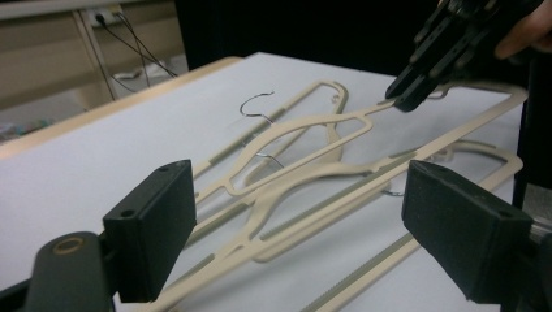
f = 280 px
In this image, the depth of the surface at (397, 200) is roughly 25.9 centimetres.
The distance between the camera and the surface at (336, 50) comes out to 102.0 centimetres.
The actual distance between the surface at (397, 200) and the surface at (336, 50) is close to 87.9 centimetres.
The real-world distance between the surface at (473, 199) and the surface at (38, 60) is approximately 166.9 centimetres.
Comparing the surface at (288, 37) and the surface at (277, 215), the more distant object is the surface at (288, 37).
The surface at (337, 245) and the surface at (277, 215) are 5.7 centimetres apart.
Of the two, the surface at (473, 199) and the surface at (38, 60), the farther is the surface at (38, 60).
